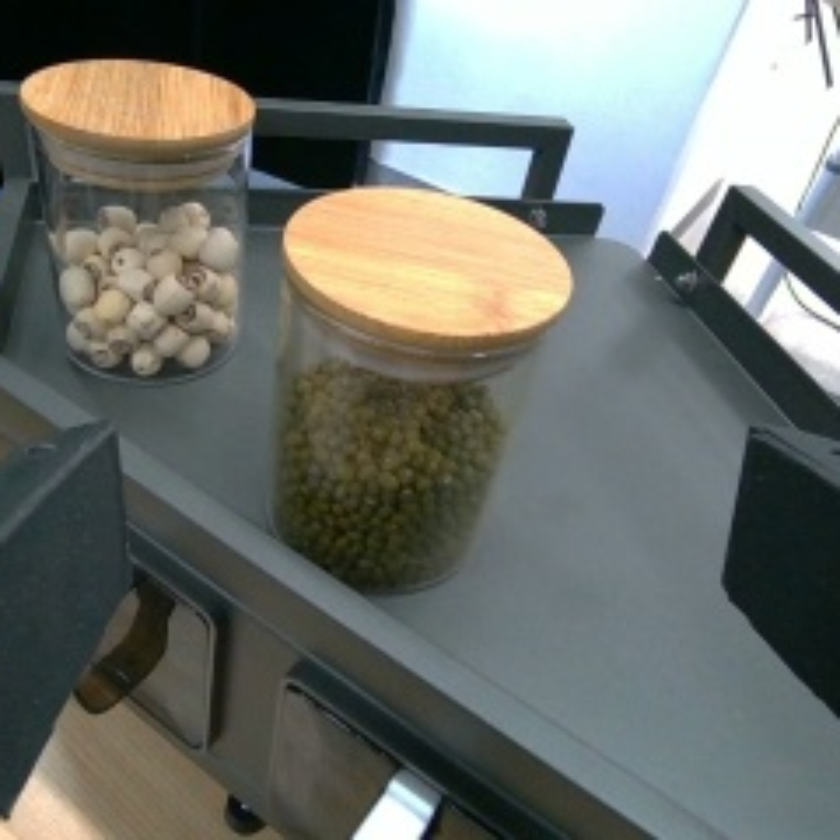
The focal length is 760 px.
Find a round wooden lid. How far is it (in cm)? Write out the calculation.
Pixel: (134, 110)
Edges: (26, 110), (253, 110)
Apparent span = 253 - 26 = 227 px
Real span ≈ 6.3 cm
Depth = focal length * real span / apparent span = 760 * 6.3 / 227 = 21.1 cm
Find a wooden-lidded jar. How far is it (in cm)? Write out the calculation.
Pixel: (428, 285)
Edges: (283, 340), (506, 431)
Apparent span = sqrt((506 - 283)^2 + (431 - 340)^2) = 241 px
Real span ≈ 5.6 cm
Depth = focal length * real span / apparent span = 760 * 5.6 / 241 = 17.7 cm
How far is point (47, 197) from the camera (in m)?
0.225
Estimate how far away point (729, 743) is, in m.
0.186
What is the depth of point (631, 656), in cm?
20.1
